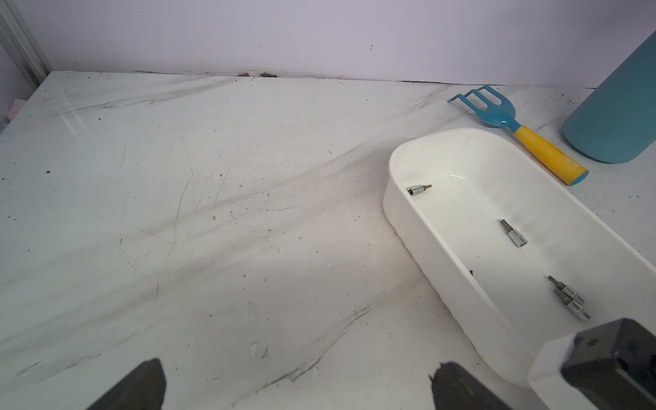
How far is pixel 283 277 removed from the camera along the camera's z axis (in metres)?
0.28

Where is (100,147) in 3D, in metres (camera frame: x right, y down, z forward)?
(-0.301, -0.071, 0.349)

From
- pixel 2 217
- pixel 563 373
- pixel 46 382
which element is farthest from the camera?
pixel 2 217

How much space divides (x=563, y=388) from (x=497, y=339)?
0.10 meters

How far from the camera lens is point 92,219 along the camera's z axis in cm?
28.6

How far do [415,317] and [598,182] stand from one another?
1.184 ft

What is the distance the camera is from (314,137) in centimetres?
41.3

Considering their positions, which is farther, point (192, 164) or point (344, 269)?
point (192, 164)

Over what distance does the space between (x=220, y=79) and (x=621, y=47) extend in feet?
2.27

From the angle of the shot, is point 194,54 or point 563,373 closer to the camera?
point 563,373

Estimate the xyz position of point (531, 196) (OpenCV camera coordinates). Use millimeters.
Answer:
(223, -8, 336)

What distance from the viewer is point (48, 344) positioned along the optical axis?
0.21 m

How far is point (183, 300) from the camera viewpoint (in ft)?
0.82

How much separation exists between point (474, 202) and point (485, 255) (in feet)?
0.24

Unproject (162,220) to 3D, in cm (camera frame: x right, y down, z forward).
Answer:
(-18.5, 1.7, 29.7)

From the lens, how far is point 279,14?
16.95 inches

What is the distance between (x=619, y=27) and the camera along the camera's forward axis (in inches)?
20.46

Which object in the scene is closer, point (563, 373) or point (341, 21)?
point (563, 373)

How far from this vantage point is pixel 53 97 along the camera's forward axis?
39.4cm

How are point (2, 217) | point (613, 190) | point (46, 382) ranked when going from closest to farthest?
point (46, 382)
point (2, 217)
point (613, 190)

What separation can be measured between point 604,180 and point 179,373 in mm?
580

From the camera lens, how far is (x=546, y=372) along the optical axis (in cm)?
14.1

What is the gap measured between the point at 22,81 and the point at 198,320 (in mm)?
502
